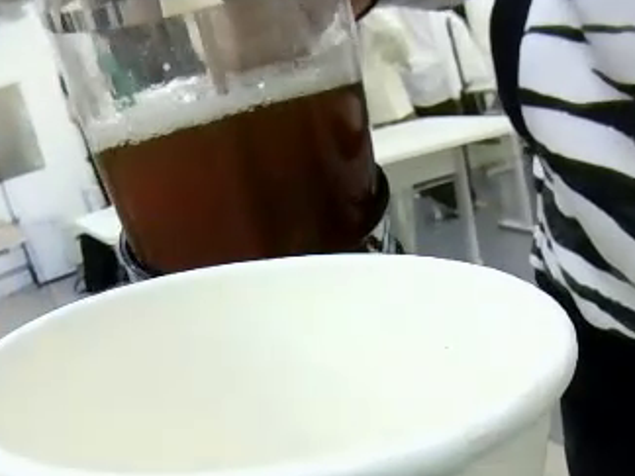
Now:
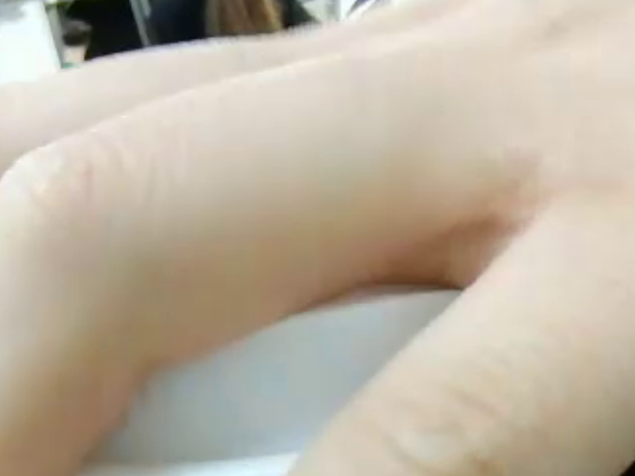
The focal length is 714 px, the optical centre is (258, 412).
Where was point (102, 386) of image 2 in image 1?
moved
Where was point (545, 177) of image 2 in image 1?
moved
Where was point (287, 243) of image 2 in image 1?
moved
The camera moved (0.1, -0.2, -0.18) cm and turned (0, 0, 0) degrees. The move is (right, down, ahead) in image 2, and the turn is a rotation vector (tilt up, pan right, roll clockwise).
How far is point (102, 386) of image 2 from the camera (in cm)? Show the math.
Match in image 1: it moved, so can't triangulate
Estimated depth ~ 7.1 cm
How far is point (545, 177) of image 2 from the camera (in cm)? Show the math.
Match in image 1: it moved, so can't triangulate
Estimated depth ~ 6.6 cm
